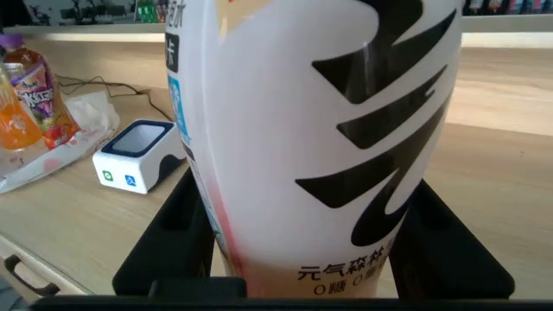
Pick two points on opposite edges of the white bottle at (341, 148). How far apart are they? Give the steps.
Real size ≈ 6.0 cm
Opposite edges: (186, 148), (432, 148)
Size in the image = 432 − 186 = 246 px
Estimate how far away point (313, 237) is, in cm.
6.9
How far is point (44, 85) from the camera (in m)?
0.491
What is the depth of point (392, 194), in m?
0.070
